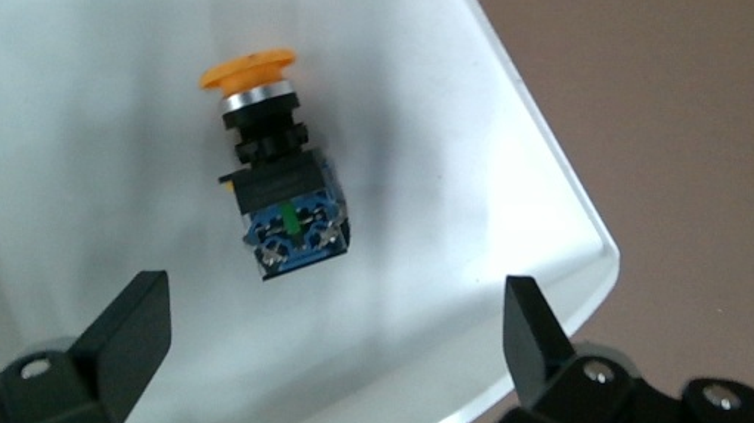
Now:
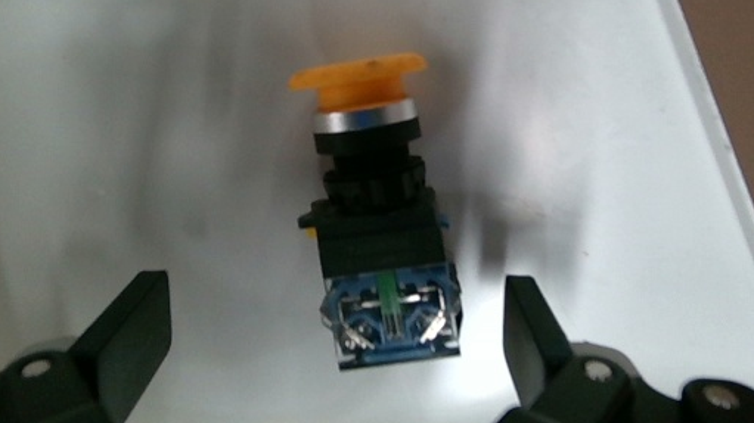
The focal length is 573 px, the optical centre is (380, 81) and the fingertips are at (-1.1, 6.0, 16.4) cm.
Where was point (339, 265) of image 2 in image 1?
[251, 203]
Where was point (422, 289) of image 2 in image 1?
[314, 211]
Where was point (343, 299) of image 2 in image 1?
[258, 229]
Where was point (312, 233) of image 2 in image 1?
[229, 185]
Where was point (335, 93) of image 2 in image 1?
[230, 82]
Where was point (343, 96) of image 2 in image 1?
[236, 83]
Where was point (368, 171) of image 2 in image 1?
[261, 133]
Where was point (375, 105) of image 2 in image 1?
[260, 86]
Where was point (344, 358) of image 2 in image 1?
[265, 273]
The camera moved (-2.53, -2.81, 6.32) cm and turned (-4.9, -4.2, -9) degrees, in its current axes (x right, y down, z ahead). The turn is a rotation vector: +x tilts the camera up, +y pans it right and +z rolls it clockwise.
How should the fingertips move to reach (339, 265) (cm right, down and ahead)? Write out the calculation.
Same point in image 1: (251, 203)
Lens distortion: small
Corrected for the turn = (251, 203) rotated by (4.9, 4.2, 9) degrees = (283, 134)
Shift in y = 134 - 265 = -131 px
Pixels from centre = 134 - 81 = 53 px
Depth = (focal length * move down - pixels from centre * move ahead) / shift = (573 * (-2.81) - 53 * 6.32) / (-131) = (-1610.13 - 334.96) / (-131) = -1945.09 / (-131) = 14.8 cm
Right of the camera = (x - centre x) * depth / focal length = (339 - 380) * 14.8 / 573 = -1.1 cm
Down from the camera = (y - centre y) * depth / focal length = (265 - 81) * 14.8 / 573 = 4.8 cm
Offset = (right, down, depth) - fingertips = (-1.1, 4.8, 14.8) - (-1.1, 6.0, 16.4) = (0.0, -1.2, -1.6) cm
Would the fingertips close on that exact spot? maybe
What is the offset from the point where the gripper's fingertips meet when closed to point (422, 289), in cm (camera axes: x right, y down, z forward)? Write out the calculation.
Same point in image 1: (314, 211)
Lens distortion: small
Corrected for the turn = (314, 211) rotated by (4.9, 4.2, 9) degrees = (342, 151)
Shift in y = 151 - 289 = -138 px
Pixels from centre = 151 - 81 = 70 px
Depth = (focal length * move down - pixels from centre * move ahead) / shift = (573 * (-2.81) - 70 * 6.32) / (-138) = (-1610.13 - 442.4) / (-138) = -2052.53 / (-138) = 14.9 cm
Right of the camera = (x - centre x) * depth / focal length = (422 - 380) * 14.9 / 573 = 1.1 cm
Down from the camera = (y - centre y) * depth / focal length = (289 - 81) * 14.9 / 573 = 5.4 cm
Offset = (right, down, depth) - fingertips = (1.1, 5.4, 14.9) - (-1.1, 6.0, 16.4) = (2.2, -0.6, -1.5) cm
Would the fingertips close on that exact spot? maybe
